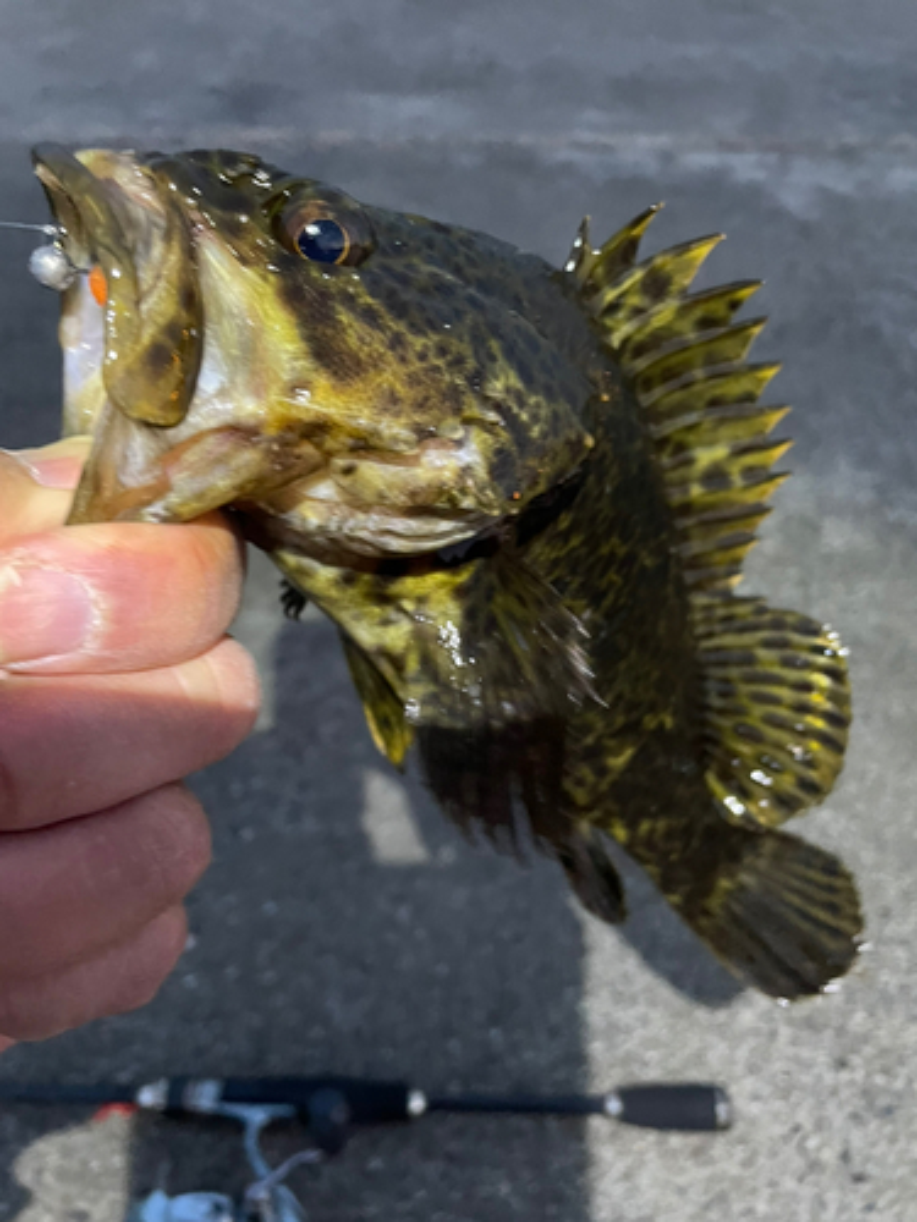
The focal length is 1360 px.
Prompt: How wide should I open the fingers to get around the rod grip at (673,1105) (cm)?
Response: 1.9

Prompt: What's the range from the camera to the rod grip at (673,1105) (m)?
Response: 0.615

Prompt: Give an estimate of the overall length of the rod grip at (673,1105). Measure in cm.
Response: 5.3

